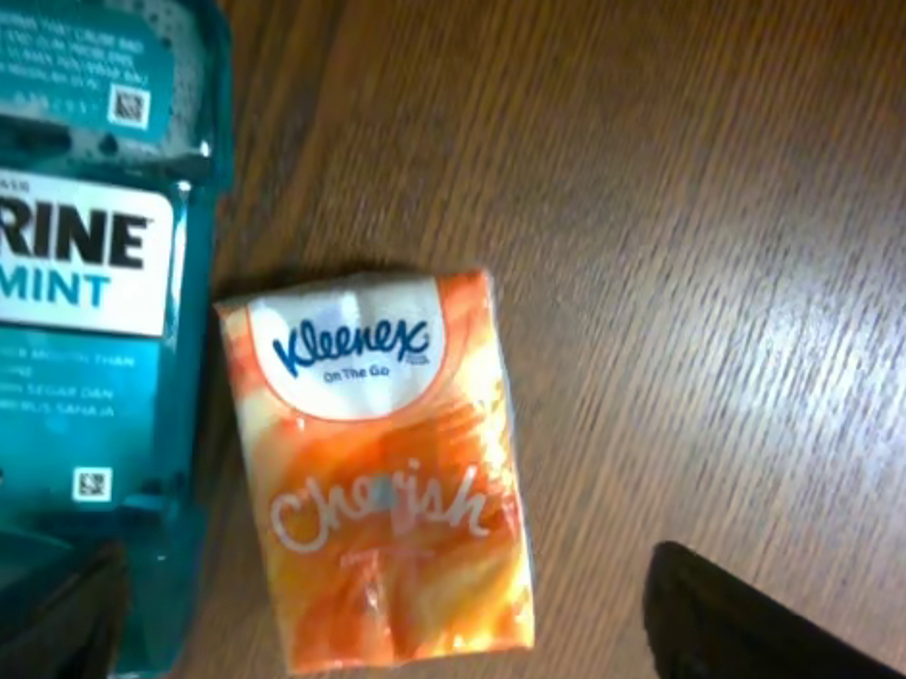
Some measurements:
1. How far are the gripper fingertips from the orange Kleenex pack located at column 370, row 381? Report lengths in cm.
3.4 cm
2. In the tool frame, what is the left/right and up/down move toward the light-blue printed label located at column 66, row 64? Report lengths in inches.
left 2.0 in; up 2.8 in
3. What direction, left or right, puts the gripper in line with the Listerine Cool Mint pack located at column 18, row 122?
left
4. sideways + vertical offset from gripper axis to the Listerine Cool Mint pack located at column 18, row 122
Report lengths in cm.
left 5.9 cm; up 6.2 cm
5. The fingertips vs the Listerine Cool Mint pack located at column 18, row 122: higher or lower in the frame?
lower
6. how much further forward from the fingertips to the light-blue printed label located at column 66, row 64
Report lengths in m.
0.037 m
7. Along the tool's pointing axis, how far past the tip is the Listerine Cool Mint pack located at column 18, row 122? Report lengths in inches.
1.3 in
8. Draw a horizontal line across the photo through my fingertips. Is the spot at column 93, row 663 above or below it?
below
